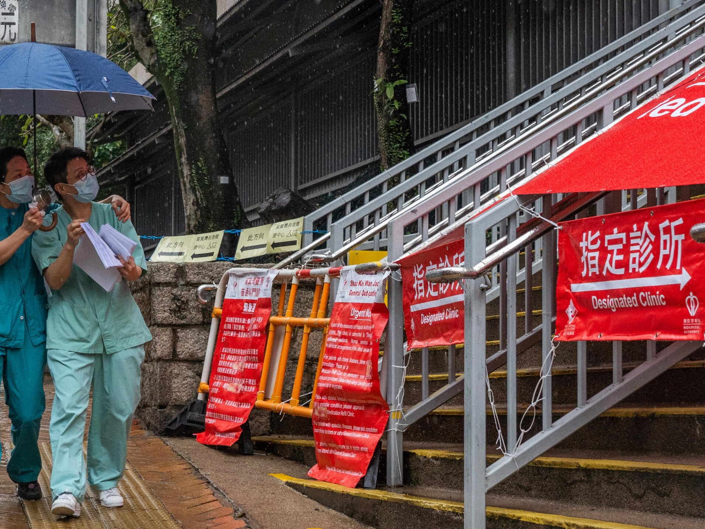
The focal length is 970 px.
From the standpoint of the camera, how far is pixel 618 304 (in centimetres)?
380

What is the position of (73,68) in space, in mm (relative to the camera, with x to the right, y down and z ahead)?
(-1538, -1079, 5313)

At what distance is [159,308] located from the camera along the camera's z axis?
750 centimetres

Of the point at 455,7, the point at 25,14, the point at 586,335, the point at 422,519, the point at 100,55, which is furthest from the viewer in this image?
the point at 455,7

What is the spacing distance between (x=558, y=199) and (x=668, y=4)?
3.86m

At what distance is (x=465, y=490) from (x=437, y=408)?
1.43 metres

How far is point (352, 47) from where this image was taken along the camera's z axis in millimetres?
13292

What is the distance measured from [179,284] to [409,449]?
2.80 metres

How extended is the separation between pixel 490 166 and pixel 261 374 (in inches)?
89.7

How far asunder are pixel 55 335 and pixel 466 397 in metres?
2.20

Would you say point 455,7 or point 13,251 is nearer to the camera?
point 13,251

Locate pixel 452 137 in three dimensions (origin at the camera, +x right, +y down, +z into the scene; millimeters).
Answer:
(875, -1114, 8470)

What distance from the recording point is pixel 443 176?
27.7ft

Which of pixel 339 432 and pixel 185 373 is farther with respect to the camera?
pixel 185 373

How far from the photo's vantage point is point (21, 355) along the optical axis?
503 cm

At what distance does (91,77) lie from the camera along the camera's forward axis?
17.5 feet

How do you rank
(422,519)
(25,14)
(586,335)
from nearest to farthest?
(586,335)
(422,519)
(25,14)

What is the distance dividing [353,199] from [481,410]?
422 centimetres

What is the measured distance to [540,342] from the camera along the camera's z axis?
5.73 meters

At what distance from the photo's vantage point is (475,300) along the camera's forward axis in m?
4.23

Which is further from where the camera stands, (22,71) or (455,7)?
(455,7)

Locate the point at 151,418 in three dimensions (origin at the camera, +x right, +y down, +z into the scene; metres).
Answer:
(-1.58, 1.21, 7.61)

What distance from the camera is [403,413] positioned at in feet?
17.9
